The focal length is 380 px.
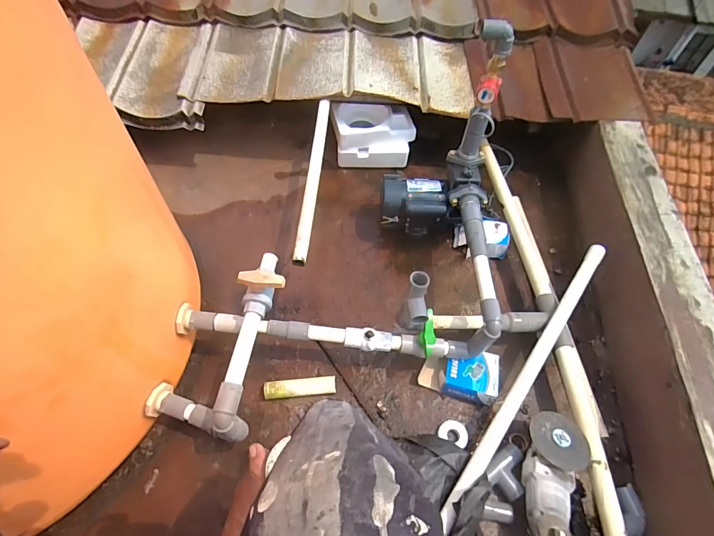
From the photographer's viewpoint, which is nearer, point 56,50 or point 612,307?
point 56,50

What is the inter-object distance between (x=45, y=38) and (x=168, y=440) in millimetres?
627

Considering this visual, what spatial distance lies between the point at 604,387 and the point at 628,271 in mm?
242

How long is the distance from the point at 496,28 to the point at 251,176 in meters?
0.725

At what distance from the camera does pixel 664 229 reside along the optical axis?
2.561ft

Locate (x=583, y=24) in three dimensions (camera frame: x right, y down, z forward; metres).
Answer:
(0.662, -0.710, 1.117)

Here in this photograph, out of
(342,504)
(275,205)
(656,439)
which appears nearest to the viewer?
(342,504)

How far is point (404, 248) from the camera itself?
3.124 feet

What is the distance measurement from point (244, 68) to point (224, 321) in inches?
28.62

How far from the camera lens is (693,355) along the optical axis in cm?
62.8

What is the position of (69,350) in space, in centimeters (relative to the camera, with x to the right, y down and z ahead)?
(-34.3, 9.8, 45.7)

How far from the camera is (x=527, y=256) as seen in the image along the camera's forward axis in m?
0.843

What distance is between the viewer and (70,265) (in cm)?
43.5

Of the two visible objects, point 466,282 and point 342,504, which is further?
point 466,282

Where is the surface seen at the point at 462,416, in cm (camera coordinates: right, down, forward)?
(20.2, 28.5, 73.4)

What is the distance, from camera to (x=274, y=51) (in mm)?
1068

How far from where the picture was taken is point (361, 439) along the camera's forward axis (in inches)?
10.38

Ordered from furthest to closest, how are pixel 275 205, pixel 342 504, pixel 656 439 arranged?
pixel 275 205 → pixel 656 439 → pixel 342 504

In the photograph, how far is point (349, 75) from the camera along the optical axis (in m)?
0.990

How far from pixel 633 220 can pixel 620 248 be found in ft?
0.204

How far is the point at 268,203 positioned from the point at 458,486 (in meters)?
0.783

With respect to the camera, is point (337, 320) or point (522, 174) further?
point (522, 174)

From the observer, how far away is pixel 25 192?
14.64 inches
